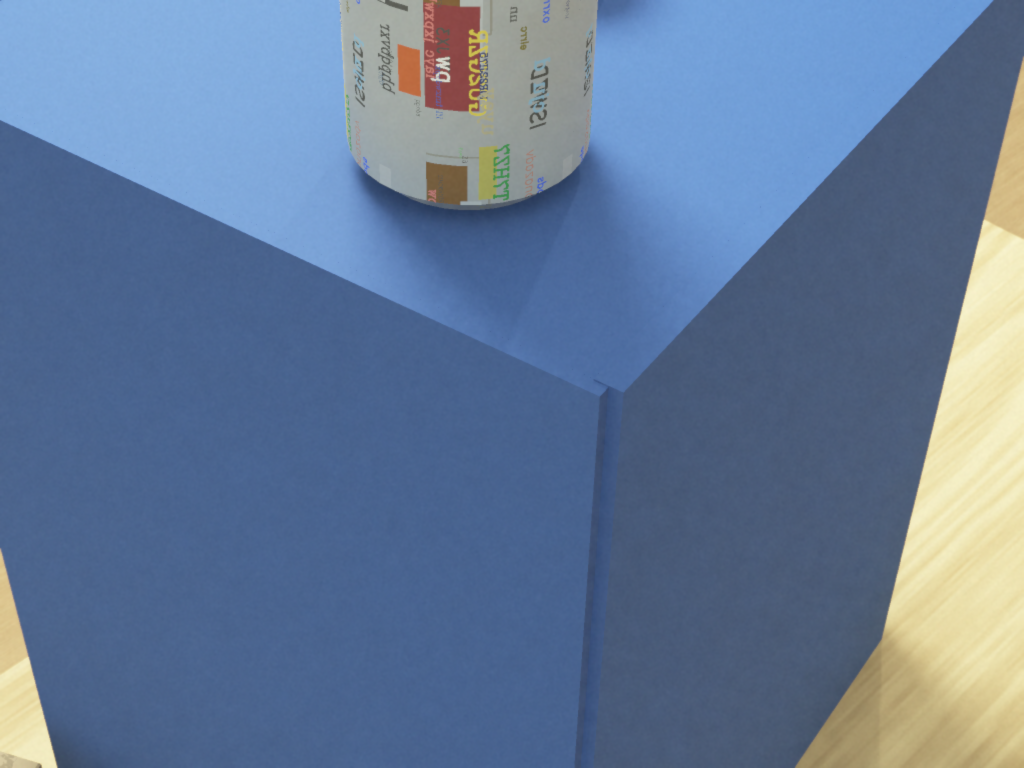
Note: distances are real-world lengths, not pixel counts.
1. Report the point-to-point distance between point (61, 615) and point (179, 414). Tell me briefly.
The distance of point (61, 615) from point (179, 414) is about 15.0 centimetres.
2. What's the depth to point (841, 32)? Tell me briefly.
The range from the camera to point (841, 32) is 49.3 centimetres.
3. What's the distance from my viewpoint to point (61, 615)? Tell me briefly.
Measured from the camera, point (61, 615) is 60.3 centimetres away.
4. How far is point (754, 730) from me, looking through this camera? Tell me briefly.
In camera coordinates, point (754, 730) has a depth of 61.7 centimetres.
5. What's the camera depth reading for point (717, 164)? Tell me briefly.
The scene depth at point (717, 164) is 44.5 centimetres.
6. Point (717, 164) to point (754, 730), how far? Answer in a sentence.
Measured point to point, point (717, 164) and point (754, 730) are 24.7 centimetres apart.
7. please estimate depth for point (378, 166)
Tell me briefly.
Point (378, 166) appears at a camera distance of 42.4 centimetres.
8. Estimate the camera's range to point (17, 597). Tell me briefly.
The image puts point (17, 597) at a depth of 61.6 centimetres.
